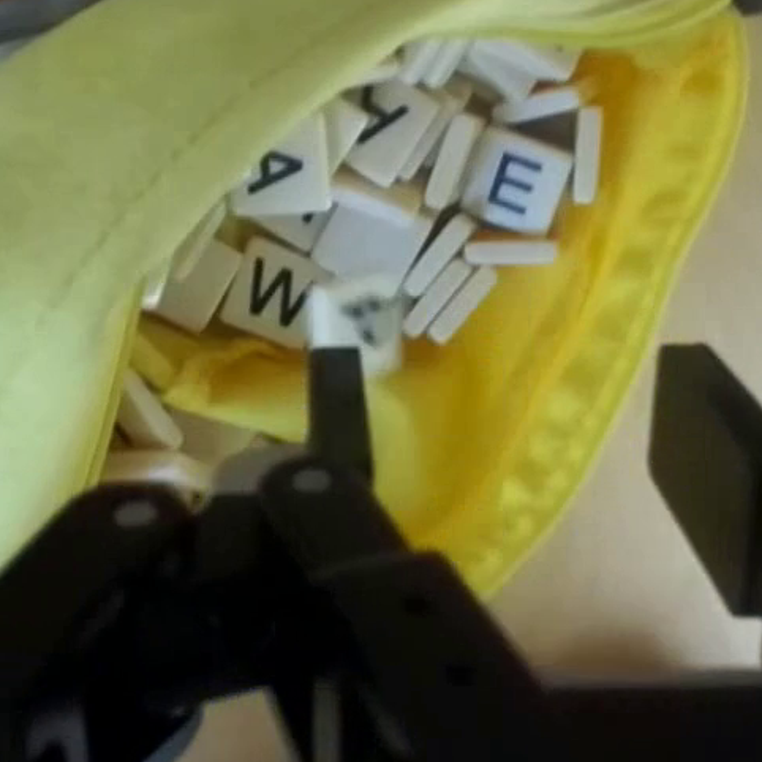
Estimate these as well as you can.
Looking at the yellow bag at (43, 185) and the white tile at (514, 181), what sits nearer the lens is the yellow bag.
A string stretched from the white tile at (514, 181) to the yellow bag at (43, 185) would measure 0.094 meters.
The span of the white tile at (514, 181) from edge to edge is 0.018 meters.
